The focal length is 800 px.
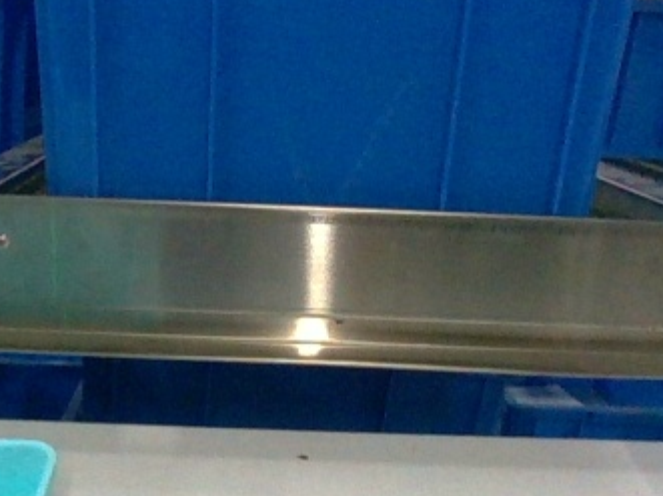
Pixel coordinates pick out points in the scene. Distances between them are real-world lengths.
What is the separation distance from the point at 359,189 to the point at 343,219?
0.087 ft

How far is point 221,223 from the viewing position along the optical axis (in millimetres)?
462

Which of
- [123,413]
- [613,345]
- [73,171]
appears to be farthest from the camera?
[123,413]

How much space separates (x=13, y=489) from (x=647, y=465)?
0.435 meters

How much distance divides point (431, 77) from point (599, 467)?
29.8cm

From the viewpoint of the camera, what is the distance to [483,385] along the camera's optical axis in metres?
0.894

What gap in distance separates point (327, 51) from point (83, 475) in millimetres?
302

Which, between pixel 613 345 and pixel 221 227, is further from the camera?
pixel 613 345

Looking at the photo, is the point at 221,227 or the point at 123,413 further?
the point at 123,413

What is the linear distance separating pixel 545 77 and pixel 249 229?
0.187m

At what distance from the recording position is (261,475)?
0.515 metres

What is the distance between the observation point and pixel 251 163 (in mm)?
472

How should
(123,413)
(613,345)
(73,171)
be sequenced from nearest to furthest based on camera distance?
1. (73,171)
2. (613,345)
3. (123,413)

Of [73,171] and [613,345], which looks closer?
[73,171]

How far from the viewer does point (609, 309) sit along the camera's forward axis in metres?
0.513

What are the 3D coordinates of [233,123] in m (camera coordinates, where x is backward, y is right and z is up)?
(-0.463, -0.056, 0.070)

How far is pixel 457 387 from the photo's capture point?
890 millimetres

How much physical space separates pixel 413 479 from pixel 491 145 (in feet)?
0.719

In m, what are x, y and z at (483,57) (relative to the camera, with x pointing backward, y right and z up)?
(-0.470, 0.082, 0.104)

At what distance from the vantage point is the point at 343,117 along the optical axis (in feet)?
1.542

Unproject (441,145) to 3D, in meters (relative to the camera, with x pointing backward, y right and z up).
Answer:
(-0.483, 0.062, 0.058)

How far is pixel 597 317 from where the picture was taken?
0.515 meters

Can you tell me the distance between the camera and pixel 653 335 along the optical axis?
0.525m
